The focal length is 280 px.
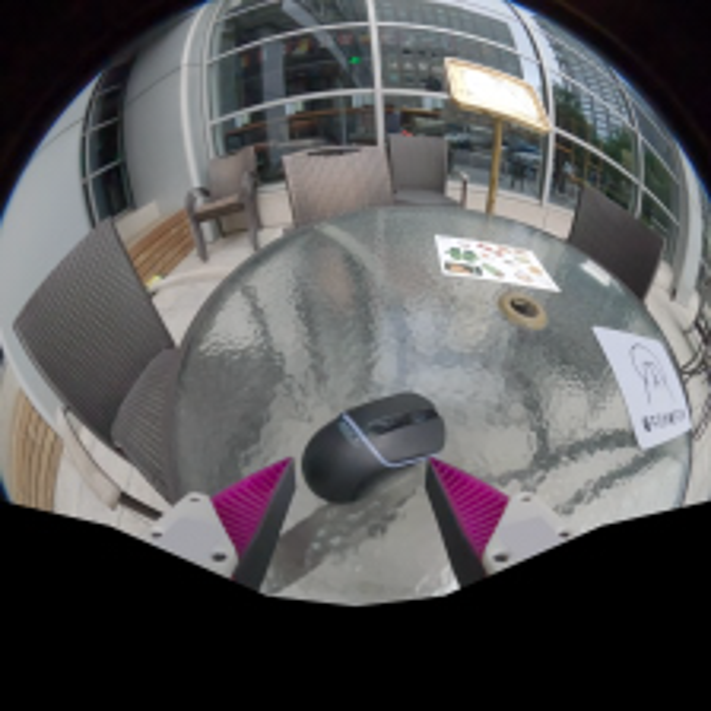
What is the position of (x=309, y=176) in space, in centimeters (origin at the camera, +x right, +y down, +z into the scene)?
(-20.6, -78.8, 103.1)

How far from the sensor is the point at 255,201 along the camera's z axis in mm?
2106

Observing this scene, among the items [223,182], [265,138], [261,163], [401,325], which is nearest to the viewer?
[401,325]

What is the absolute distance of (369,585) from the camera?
5.52 inches

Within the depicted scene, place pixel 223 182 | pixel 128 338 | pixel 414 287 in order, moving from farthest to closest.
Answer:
1. pixel 223 182
2. pixel 128 338
3. pixel 414 287

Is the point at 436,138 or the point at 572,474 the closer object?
the point at 572,474

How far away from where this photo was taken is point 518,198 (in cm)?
216.9

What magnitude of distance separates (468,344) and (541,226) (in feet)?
10.22

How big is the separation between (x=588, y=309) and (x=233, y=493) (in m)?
0.52

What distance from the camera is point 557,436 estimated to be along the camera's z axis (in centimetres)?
20.3

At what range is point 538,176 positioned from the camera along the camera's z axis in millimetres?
2069

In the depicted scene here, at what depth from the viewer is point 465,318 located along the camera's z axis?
320 mm

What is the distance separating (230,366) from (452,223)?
53.1 cm

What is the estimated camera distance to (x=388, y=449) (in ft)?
0.60

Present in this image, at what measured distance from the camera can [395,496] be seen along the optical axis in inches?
7.40

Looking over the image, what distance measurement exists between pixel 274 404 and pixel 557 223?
3373 mm

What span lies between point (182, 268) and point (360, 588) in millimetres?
2898

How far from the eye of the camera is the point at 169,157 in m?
1.76

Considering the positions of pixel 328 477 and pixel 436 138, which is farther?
pixel 436 138

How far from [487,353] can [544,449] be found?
123mm

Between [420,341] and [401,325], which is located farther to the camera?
[401,325]

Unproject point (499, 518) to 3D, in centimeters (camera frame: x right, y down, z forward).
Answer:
(5.5, 6.3, 8.2)

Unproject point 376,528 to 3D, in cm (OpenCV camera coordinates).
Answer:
(1.4, 12.6, 17.2)
